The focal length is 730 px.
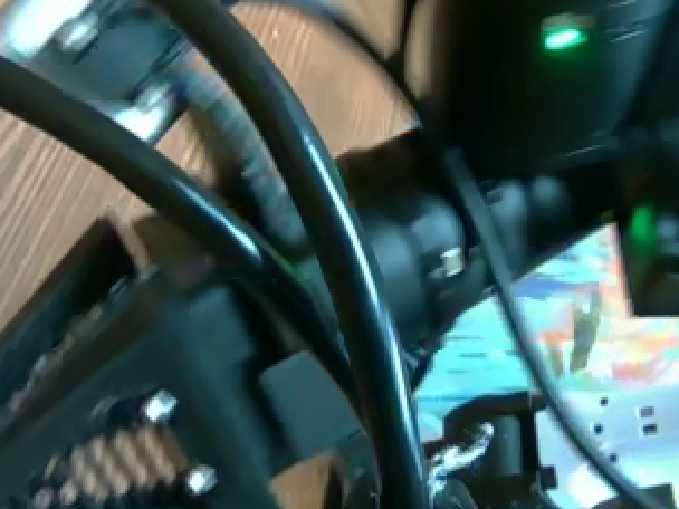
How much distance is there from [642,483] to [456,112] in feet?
0.988

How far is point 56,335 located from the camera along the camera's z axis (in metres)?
0.206

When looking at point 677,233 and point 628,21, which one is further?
point 677,233

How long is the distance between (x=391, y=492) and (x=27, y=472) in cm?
10.6

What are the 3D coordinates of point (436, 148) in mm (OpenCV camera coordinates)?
(26, -28, 190)

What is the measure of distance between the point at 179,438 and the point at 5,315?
25.4 centimetres

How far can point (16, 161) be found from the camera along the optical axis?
411mm

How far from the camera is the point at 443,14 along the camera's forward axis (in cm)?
15.9

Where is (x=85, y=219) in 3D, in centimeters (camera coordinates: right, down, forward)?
(-14.3, -2.0, 43.4)

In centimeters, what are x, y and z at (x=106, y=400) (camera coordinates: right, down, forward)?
(-4.6, 2.9, 15.2)

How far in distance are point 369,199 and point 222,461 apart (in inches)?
2.92

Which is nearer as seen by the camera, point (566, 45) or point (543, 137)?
point (566, 45)

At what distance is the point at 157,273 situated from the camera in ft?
0.525

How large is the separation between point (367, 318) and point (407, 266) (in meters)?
0.110

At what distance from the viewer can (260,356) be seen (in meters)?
0.158

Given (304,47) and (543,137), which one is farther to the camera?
(304,47)

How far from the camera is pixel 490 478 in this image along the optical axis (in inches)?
16.55

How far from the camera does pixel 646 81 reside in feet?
0.535

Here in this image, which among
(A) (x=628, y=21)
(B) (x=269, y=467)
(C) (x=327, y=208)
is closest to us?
(C) (x=327, y=208)

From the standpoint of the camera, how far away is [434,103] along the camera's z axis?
0.602 feet

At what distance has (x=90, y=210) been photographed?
0.438 m

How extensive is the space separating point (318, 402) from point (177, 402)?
2.9 centimetres

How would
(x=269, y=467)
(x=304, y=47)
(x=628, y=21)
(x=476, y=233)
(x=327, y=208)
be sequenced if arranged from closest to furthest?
1. (x=327, y=208)
2. (x=628, y=21)
3. (x=269, y=467)
4. (x=476, y=233)
5. (x=304, y=47)
